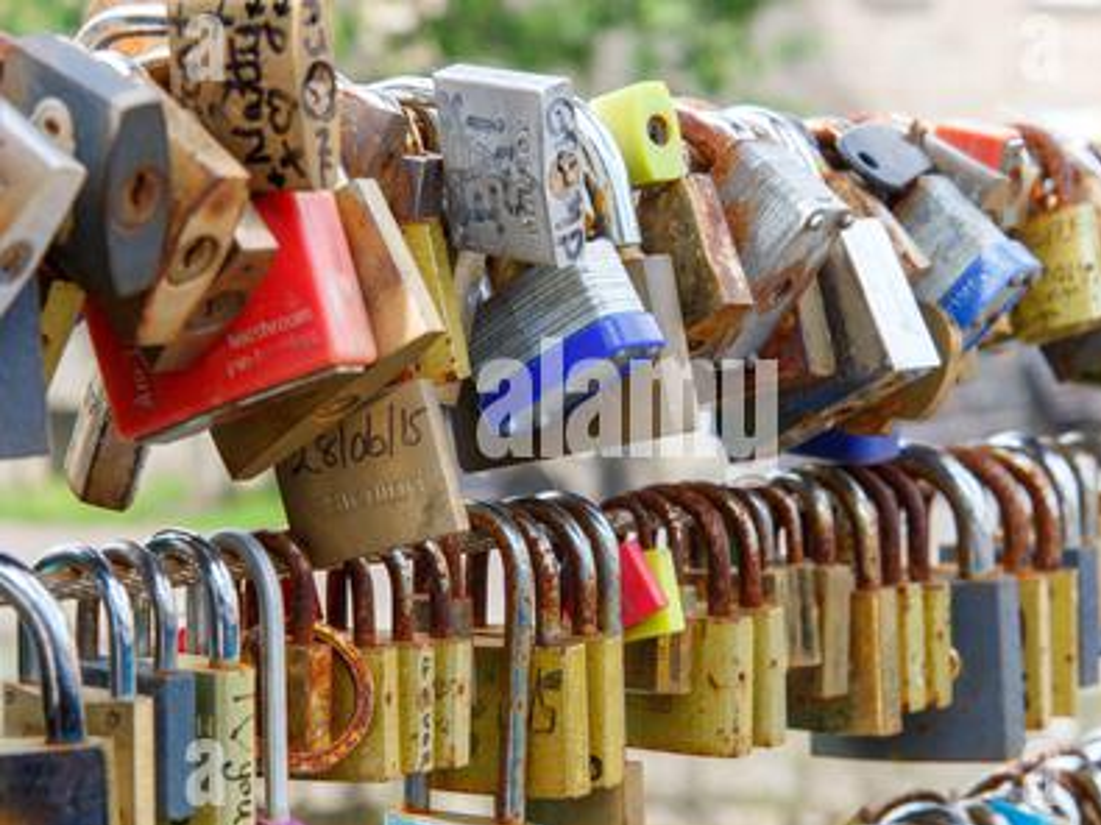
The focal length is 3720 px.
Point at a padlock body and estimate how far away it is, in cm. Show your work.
Position in the image: (706, 700)
Edges: (664, 751), (751, 620)
Apparent span = sqrt((751 - 664)^2 + (751 - 620)^2) = 157 px
Physical span: about 3.7 cm
Depth = focal length * physical span / apparent span = 3720 * 3.7 / 157 = 87.7 cm
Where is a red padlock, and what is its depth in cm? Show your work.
Position in the image: (260, 338)
Edges: (118, 427), (352, 263)
Apparent span = sqrt((352 - 118)^2 + (427 - 263)^2) = 286 px
Physical span: about 5.4 cm
Depth = focal length * physical span / apparent span = 3720 * 5.4 / 286 = 70.2 cm
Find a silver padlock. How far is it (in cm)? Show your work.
Position in the image: (862, 335)
Edges: (809, 438), (887, 235)
Apparent span = sqrt((887 - 809)^2 + (438 - 235)^2) = 217 px
Physical span: about 5.0 cm
Depth = focal length * physical span / apparent span = 3720 * 5.0 / 217 = 85.7 cm
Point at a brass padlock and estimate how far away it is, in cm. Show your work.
Position in the image: (1024, 583)
Edges: (990, 455), (1049, 723)
Apparent span = sqrt((1049 - 990)^2 + (723 - 455)^2) = 274 px
Physical span: about 7.3 cm
Depth = focal length * physical span / apparent span = 3720 * 7.3 / 274 = 99.1 cm
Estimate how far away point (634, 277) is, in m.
0.804
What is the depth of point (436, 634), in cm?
80.5
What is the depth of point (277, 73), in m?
0.684
